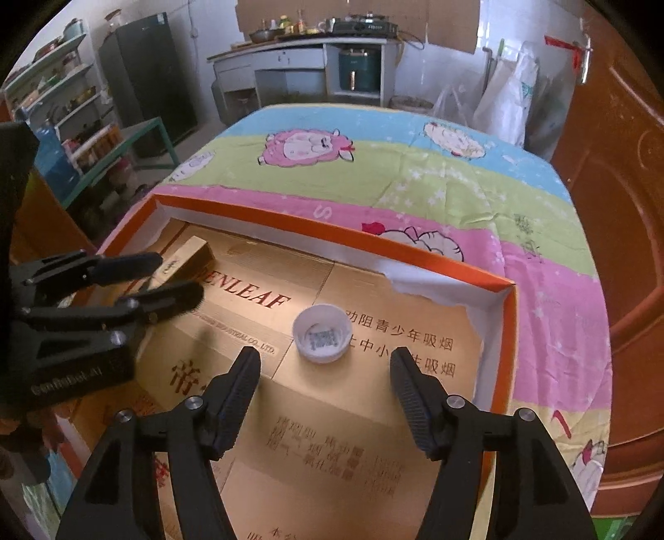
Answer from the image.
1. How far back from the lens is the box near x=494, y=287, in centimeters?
12.3 cm
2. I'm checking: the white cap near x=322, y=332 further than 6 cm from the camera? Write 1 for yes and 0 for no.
1
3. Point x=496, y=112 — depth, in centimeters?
77.0 cm
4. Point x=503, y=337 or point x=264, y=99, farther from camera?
Point x=264, y=99
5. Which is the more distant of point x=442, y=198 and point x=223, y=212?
Point x=442, y=198
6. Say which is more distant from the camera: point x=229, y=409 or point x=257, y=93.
Point x=257, y=93
